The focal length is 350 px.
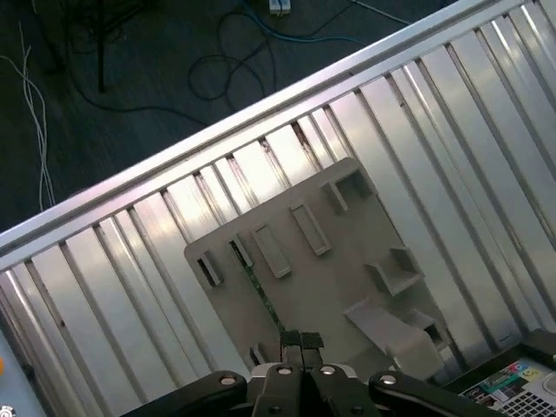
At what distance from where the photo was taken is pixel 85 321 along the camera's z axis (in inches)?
14.10

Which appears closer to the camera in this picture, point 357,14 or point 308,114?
point 308,114

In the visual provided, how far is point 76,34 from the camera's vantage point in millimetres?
1185

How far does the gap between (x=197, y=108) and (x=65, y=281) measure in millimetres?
951

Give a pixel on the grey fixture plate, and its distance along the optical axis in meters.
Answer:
(326, 281), 0.362 meters

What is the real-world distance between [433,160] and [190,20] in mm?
1146

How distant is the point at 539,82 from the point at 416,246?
23.6cm

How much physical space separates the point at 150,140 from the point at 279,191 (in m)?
0.954

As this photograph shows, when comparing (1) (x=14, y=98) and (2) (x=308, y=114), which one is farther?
(1) (x=14, y=98)

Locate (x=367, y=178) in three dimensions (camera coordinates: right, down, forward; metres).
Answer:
(0.088, -0.034, 0.331)

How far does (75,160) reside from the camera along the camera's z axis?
46.29 inches

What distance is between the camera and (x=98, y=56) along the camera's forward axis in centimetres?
116.2

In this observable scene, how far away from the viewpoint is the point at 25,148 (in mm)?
1175

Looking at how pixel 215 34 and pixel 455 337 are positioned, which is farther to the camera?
pixel 215 34

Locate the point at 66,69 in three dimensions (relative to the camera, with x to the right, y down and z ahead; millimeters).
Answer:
(-730, -500, 1183)

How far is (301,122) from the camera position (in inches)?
14.82

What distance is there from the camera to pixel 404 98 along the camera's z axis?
38.4 centimetres

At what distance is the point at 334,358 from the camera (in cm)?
36.2
